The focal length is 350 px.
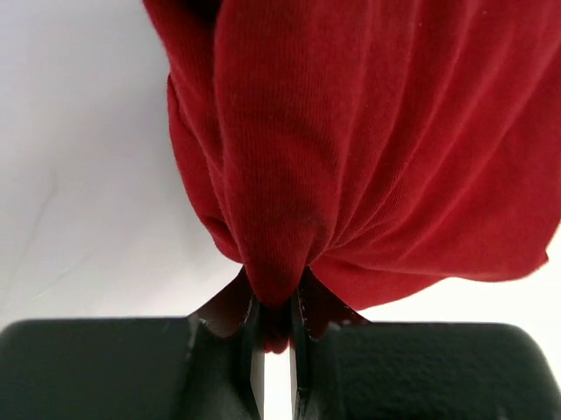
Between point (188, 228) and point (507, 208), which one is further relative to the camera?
point (188, 228)

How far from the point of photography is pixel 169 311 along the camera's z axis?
22.5 cm

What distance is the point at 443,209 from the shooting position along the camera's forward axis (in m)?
0.178

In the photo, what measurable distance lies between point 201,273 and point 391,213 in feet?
0.492

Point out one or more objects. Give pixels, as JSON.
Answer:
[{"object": "dark red t-shirt", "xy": [350, 158]}]

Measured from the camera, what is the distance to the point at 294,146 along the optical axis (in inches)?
3.82

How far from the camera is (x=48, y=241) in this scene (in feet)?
0.519

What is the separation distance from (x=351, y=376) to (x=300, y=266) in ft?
0.244

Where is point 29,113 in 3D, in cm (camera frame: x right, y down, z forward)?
(-11.1, -4.5, 14.9)

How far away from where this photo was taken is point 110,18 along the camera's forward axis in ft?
0.590

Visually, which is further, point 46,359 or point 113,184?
point 113,184

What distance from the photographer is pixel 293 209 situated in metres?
0.100

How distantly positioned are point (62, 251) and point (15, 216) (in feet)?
0.086

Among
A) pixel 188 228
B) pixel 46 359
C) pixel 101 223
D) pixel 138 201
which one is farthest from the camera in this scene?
pixel 188 228

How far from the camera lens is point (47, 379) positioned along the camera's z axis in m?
0.031

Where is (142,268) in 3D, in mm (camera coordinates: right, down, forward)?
(-84, 32, 205)

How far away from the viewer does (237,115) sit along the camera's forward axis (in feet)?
0.305

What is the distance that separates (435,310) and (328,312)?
0.271 meters
